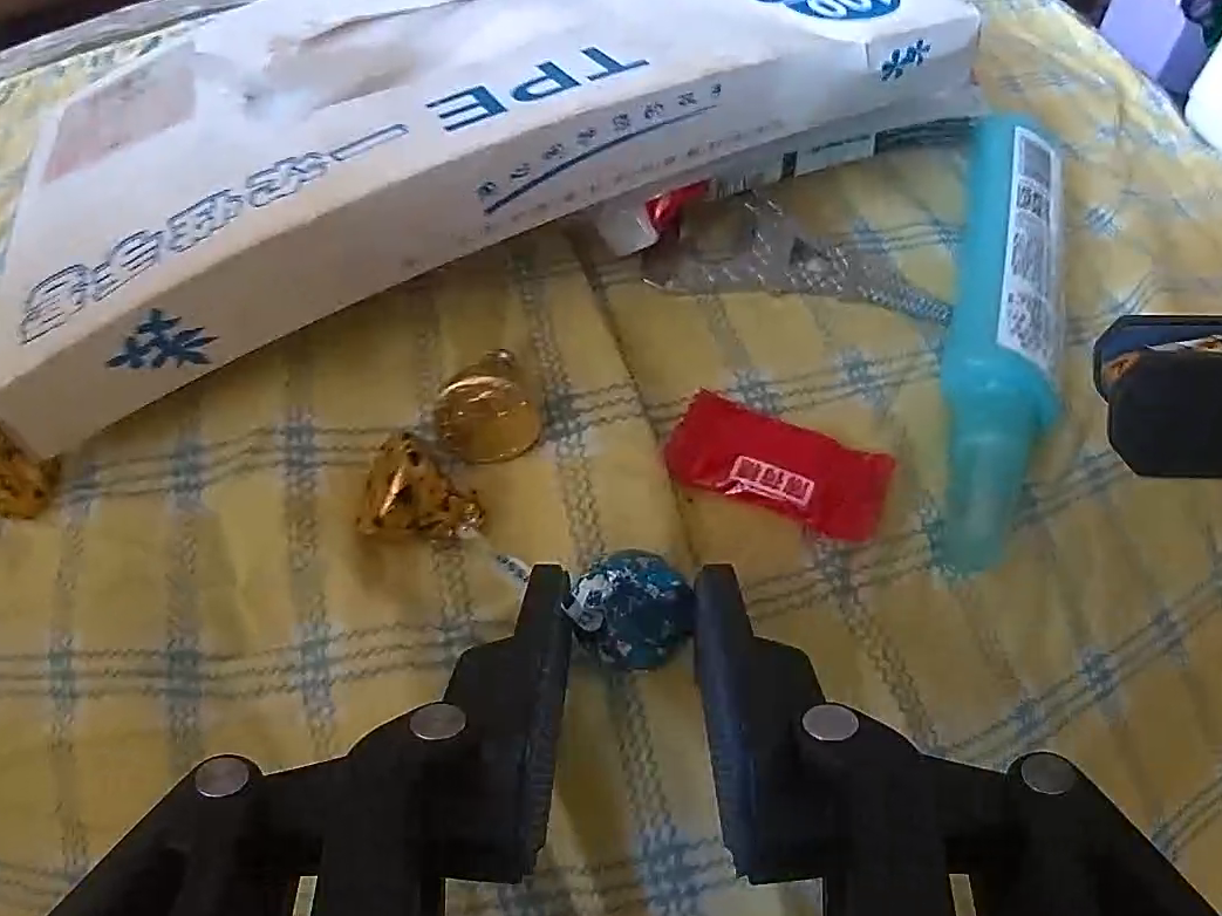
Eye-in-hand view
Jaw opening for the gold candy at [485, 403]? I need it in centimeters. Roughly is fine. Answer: 2
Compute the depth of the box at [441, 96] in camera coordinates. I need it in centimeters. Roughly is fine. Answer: 15
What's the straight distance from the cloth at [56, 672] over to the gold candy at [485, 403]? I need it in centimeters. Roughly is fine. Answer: 11
